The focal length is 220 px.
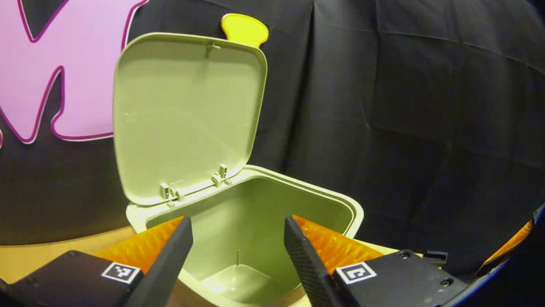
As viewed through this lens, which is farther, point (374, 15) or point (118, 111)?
point (374, 15)

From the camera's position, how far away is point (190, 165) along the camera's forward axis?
9.26 inches

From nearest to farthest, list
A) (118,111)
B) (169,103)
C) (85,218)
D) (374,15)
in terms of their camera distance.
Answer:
(118,111), (169,103), (85,218), (374,15)

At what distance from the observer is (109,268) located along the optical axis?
2.32 inches

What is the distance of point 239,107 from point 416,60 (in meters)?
0.735

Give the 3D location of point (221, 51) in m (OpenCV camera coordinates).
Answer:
(-0.050, -0.119, 0.196)

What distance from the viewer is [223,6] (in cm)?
35.5

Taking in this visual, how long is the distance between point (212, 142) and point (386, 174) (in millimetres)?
714

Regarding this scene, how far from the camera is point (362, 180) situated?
2.586 ft

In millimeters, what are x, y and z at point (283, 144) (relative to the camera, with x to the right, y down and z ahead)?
(42, -37, 824)

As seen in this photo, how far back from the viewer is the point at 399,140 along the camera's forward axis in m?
0.698

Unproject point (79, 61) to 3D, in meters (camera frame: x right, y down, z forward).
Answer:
(-0.263, -0.134, 0.185)

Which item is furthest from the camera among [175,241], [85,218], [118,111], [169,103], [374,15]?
[374,15]

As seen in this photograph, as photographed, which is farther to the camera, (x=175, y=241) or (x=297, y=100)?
(x=297, y=100)

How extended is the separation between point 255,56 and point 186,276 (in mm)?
266

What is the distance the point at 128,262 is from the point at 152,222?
0.142 metres

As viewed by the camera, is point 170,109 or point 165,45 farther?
point 170,109

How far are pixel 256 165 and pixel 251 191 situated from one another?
377 millimetres

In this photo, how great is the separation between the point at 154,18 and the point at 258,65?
210 mm

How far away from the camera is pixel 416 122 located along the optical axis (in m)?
0.658

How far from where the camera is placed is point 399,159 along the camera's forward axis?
0.710 m

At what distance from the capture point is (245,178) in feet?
1.006

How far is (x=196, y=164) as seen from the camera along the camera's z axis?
0.792 feet
